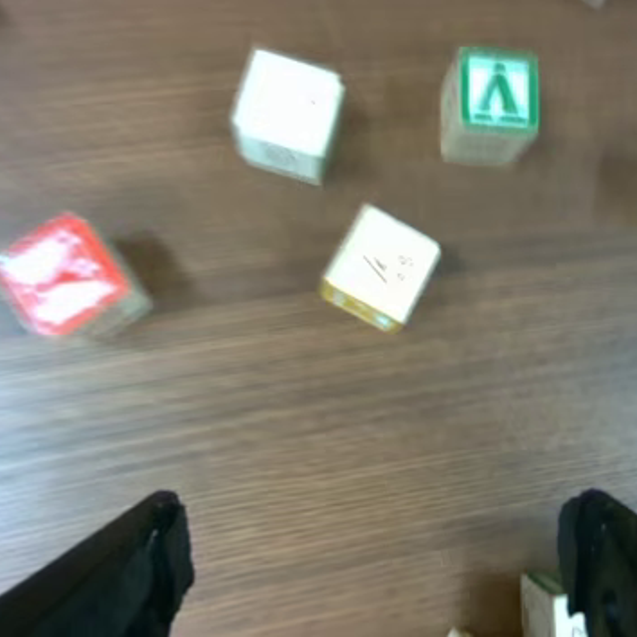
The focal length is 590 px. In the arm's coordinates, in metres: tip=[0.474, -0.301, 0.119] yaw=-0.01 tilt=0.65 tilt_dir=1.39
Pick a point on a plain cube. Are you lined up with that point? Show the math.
Plain cube: pixel (385, 260)
Spot straight below the gripper: (339, 467)
Error right in the picture: about 0.012 m
Error up in the picture: about 0.070 m
Picture right, in the arm's axes = (cos(yaw), sin(yaw)) = (cos(-0.01), sin(-0.01)) = (1.000, -0.010)
Picture up, in the arm's axes = (-sin(yaw), cos(yaw)) = (0.010, 1.000)
Move = error right * picture right + error up * picture up = 0.012 * (1.000, -0.010) + 0.070 * (0.010, 1.000) = (0.013, 0.070) m
Goal = tip + move = (0.474, -0.301) + (0.013, 0.070) = (0.487, -0.231) m
Distance to move = sqrt(0.013^2 + 0.070^2) = 0.071 m
Lined up (within 0.02 m)? 0.071 >= 0.02, so no
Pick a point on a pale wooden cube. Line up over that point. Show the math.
Pale wooden cube: pixel (285, 116)
Spot straight below the gripper: (339, 467)
Error right in the picture: about -0.023 m
Error up in the picture: about 0.120 m
Picture right, in the arm's axes = (cos(yaw), sin(yaw)) = (cos(-0.01), sin(-0.01)) = (1.000, -0.010)
Picture up, in the arm's axes = (-sin(yaw), cos(yaw)) = (0.010, 1.000)
Move = error right * picture right + error up * picture up = -0.023 * (1.000, -0.010) + 0.120 * (0.010, 1.000) = (-0.022, 0.120) m
Goal = tip + move = (0.474, -0.301) + (-0.022, 0.120) = (0.452, -0.181) m
Distance to move = sqrt((-0.022)^2 + 0.120^2) = 0.122 m
Already lined up (within 0.02 m)? 0.122 >= 0.02, so no
